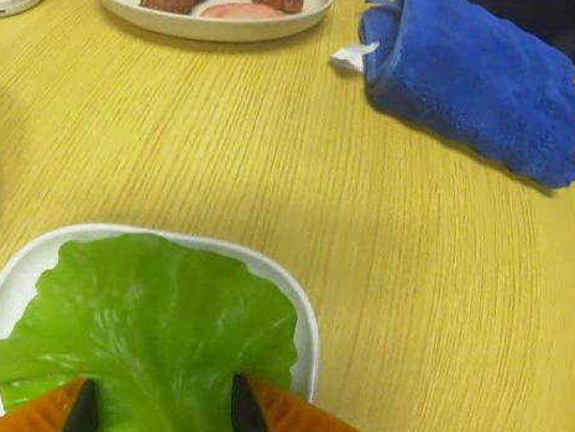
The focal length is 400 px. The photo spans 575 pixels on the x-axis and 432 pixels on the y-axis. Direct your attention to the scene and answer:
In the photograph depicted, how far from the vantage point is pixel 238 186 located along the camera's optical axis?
0.20 meters

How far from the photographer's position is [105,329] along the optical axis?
131mm

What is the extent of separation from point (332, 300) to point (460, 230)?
9.7 cm

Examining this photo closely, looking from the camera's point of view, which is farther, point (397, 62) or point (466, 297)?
point (397, 62)

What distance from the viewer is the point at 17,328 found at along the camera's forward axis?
126 millimetres

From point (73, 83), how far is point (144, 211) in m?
0.12

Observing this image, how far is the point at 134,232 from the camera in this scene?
0.16m

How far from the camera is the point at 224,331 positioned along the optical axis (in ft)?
0.47

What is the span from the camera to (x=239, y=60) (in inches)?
10.01

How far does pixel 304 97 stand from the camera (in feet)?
0.81

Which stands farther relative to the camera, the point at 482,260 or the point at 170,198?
the point at 482,260

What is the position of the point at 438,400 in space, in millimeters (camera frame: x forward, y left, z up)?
(165, -82, -99)

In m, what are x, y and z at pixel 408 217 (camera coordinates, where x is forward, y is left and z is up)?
(0.213, -0.068, -0.001)

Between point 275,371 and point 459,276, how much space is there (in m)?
0.12

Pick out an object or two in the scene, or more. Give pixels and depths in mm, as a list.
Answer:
- leafy greens (151, 347): 131 mm
- plush blue towel (472, 81): 218 mm
- counter (225, 149): 211 mm
- white rounded-square tray (10, 298): 134 mm

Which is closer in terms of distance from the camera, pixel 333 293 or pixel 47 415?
pixel 47 415

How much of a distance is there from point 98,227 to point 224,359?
8.3 centimetres

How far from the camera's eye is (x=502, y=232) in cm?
22.8
